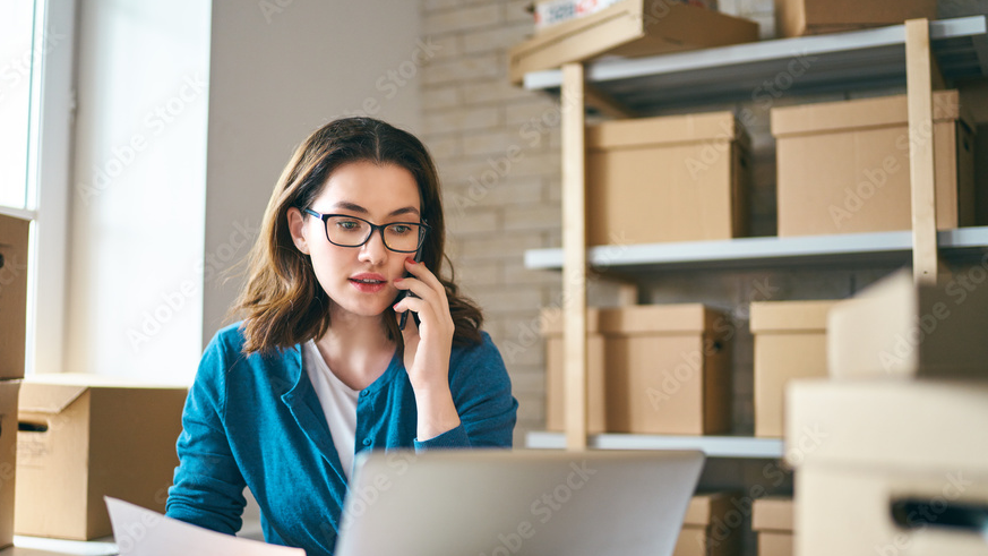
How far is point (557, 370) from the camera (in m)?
2.24
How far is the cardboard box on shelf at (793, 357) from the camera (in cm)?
200.0
